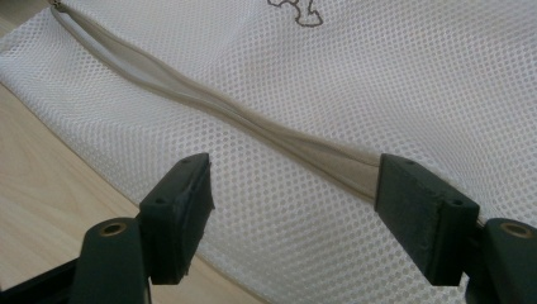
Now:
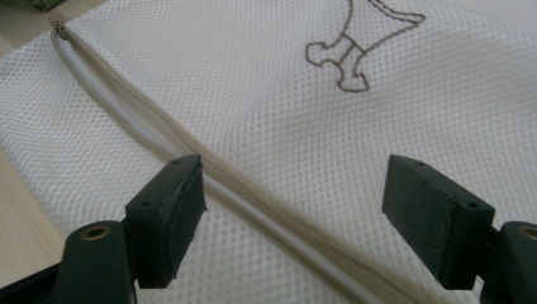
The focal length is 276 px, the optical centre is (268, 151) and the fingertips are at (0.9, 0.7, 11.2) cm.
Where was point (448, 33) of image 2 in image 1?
out of view
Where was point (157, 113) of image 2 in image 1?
[150, 60]
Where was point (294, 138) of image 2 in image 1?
[266, 66]
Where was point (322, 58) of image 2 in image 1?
[280, 1]
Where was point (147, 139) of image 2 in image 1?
[144, 81]
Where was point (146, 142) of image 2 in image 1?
[143, 83]
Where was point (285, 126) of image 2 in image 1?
[256, 57]
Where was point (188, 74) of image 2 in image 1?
[171, 26]
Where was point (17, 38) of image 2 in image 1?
[16, 17]
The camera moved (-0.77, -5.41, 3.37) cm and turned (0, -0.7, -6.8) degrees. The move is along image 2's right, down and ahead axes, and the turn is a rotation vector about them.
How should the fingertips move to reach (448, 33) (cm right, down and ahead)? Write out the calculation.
Match in image 1: out of view, so can't triangulate
Depth ≈ 17.9 cm
Right of the camera ≈ 11.9 cm
Down from the camera ≈ -7.8 cm
From the fingertips = (right, down, depth) - fingertips = (11.9, -7.8, 17.9) - (0.9, 0.7, 11.2) = (11.0, -8.5, 6.7) cm
Would closing now pinch that exact spot? no
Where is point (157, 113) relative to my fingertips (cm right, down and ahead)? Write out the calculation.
Match in image 1: (150, 60)
Lens distortion: small
With the camera's turn undone = (150, 60) rotated by (0, 0.7, 6.8) degrees = (165, 47)
Disparity in y = 47 - 113 = -66 px
Pixels from centre = 47 - 151 = -104 px
Depth = (focal length × move down - pixels from centre × move ahead) / disparity = (276 × (-5.41) - (-104) × 3.37) / (-66) = (-1493.16 - (-350.48)) / (-66) = -1142.68 / (-66) = 17.3 cm
Right of the camera = (x - centre x) × depth / focal length = (157 - 268) × 17.3 / 276 = -7.0 cm
Down from the camera = (y - centre y) × depth / focal length = (113 - 151) × 17.3 / 276 = -2.4 cm
From the fingertips = (right, down, depth) - fingertips = (-7.0, -2.4, 17.3) - (0.9, 0.7, 11.2) = (-7.9, -3.1, 6.1) cm
Would closing now pinch that exact spot? no
